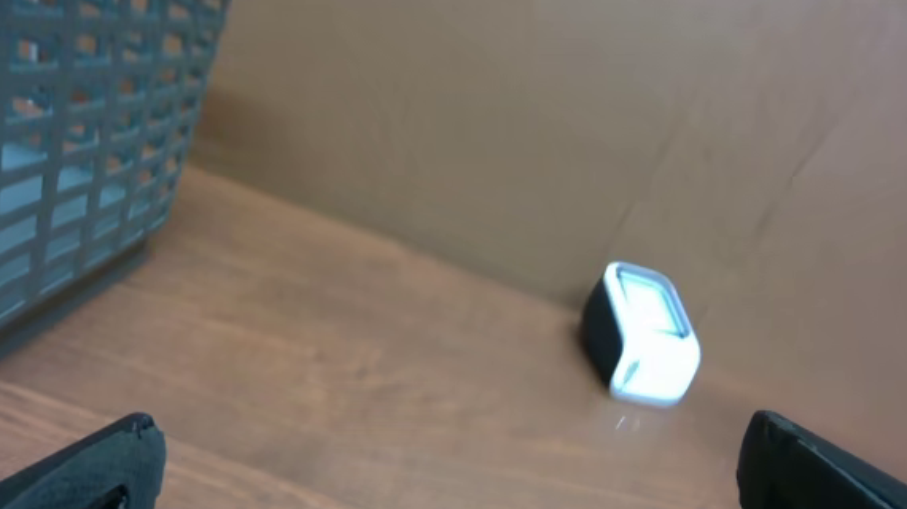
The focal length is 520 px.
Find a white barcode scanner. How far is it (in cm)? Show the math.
Pixel: (638, 338)
Opposite edges: (607, 268), (668, 405)
Apparent span = √((668 - 607)² + (405 - 268)²) = 150 px
True span ≈ 15.1 cm
Depth = focal length · true span / apparent span = 520 · 15.1 / 150 = 52.3 cm
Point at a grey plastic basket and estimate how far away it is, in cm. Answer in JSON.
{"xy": [70, 53], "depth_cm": 23.6}
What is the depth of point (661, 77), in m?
0.543
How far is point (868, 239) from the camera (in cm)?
57.4
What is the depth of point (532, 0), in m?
0.533
